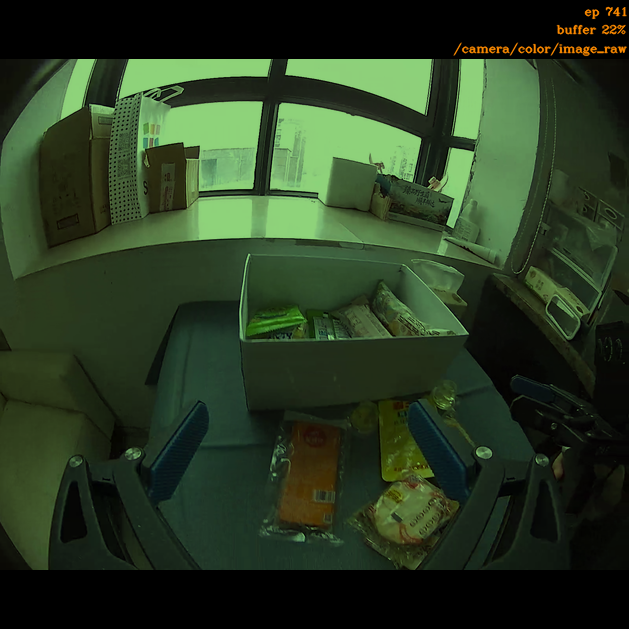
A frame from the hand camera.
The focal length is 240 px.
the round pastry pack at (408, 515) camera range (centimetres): 17.5
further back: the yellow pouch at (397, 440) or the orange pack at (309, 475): yellow pouch
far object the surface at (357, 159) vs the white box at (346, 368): surface at (357, 159)
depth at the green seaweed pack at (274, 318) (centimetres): 33.1
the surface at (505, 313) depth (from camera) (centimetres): 76.0
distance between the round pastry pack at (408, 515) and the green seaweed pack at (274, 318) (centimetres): 29.5
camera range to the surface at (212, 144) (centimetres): 65.8
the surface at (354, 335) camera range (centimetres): 38.2
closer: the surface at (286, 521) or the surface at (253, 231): surface at (286, 521)
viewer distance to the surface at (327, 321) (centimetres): 42.9
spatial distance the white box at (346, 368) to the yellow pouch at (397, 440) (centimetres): 11.8
